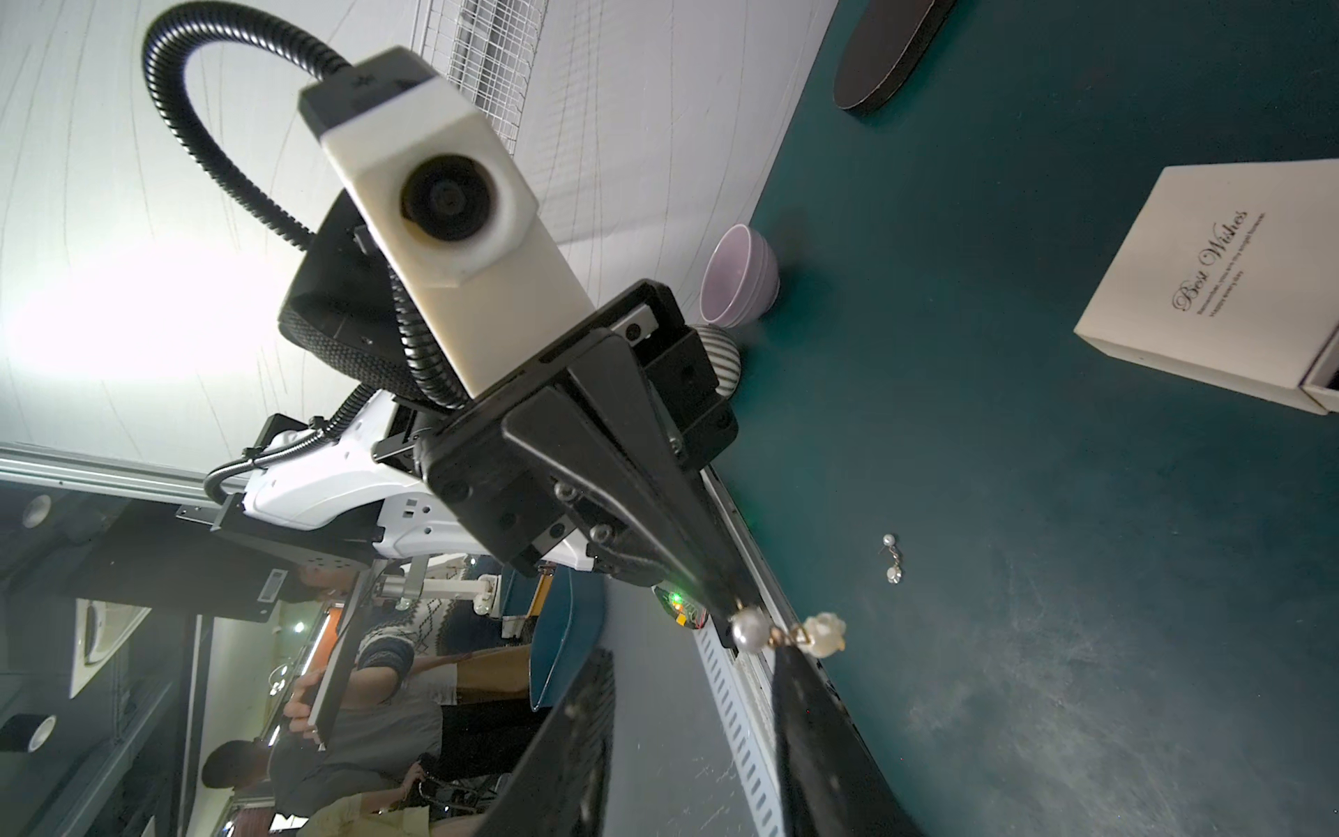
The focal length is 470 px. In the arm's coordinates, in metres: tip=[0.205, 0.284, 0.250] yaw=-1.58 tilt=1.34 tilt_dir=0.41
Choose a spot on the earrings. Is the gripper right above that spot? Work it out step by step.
Earrings: at (751, 629)
Spot straight below the gripper: (1184, 735)
Gap right in the picture ≈ 0.012 m, ignoring height (the point only appears left of the landing spot because of the viewpoint)
Gap up in the picture ≈ 0.007 m
Picture right, in the arm's axes = (cos(yaw), sin(yaw)) = (cos(-1.58), sin(-1.58)) = (-0.009, -1.000)
Picture up, in the arm's axes = (-sin(yaw), cos(yaw)) = (1.000, -0.009)
Move = gap right · picture right + gap up · picture up = 0.012 · (-0.009, -1.000) + 0.007 · (1.000, -0.009) = (0.007, -0.012) m
New position = tip + move = (0.205, 0.284) + (0.007, -0.012) = (0.212, 0.272) m
Distance to move = √(0.007² + (-0.012)²) = 0.014 m
Lined up (within 0.02 m)? 0.014 < 0.02, so yes
